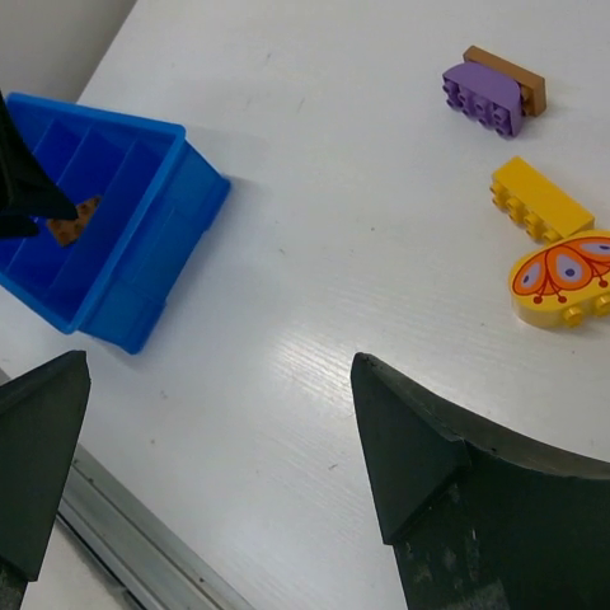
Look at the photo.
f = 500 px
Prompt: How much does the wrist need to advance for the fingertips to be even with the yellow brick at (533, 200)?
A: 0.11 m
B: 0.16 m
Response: B: 0.16 m

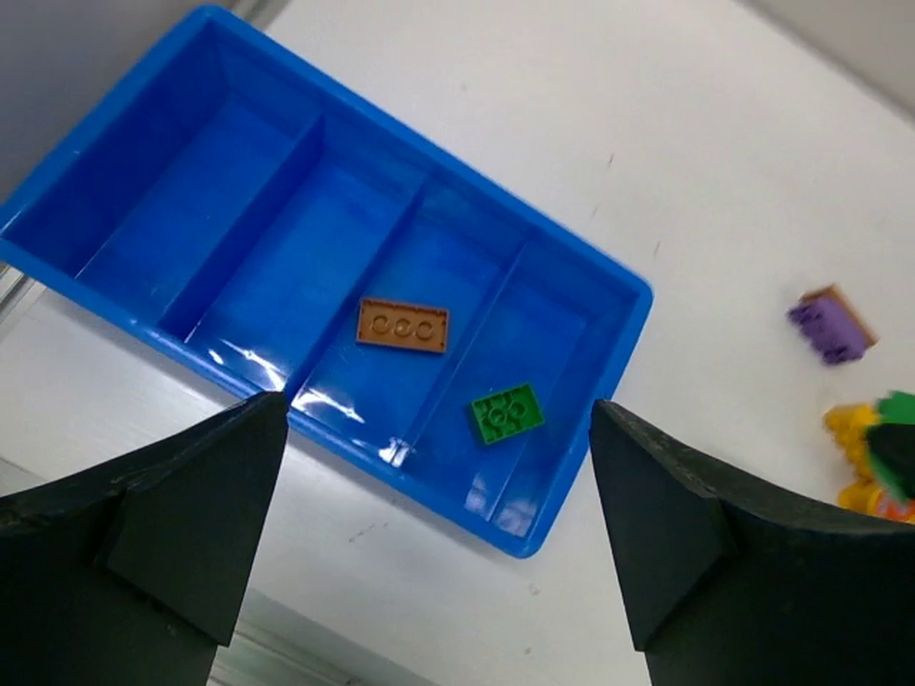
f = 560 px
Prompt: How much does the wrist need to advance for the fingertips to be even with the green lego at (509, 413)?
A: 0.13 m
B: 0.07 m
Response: A: 0.13 m

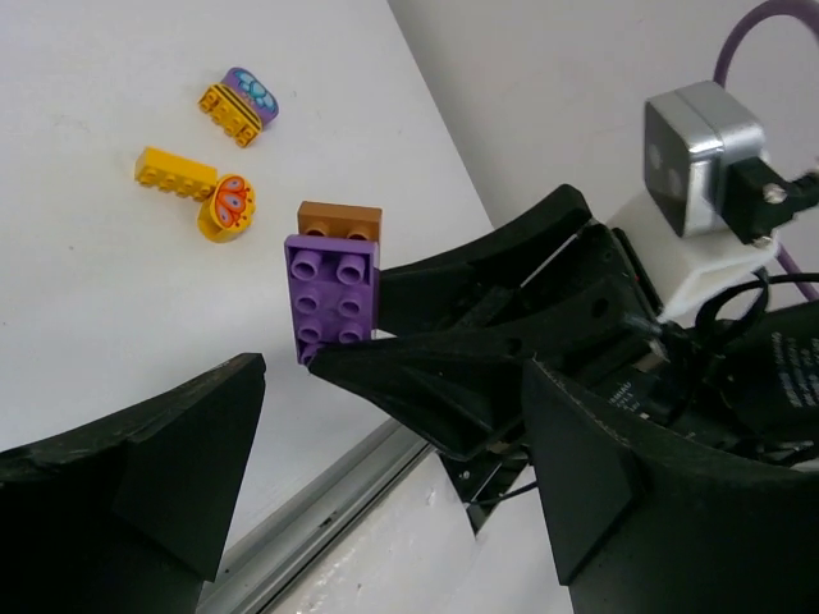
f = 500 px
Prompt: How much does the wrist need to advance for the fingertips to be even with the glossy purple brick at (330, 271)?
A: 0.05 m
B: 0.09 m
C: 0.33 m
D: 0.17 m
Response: A: 0.05 m

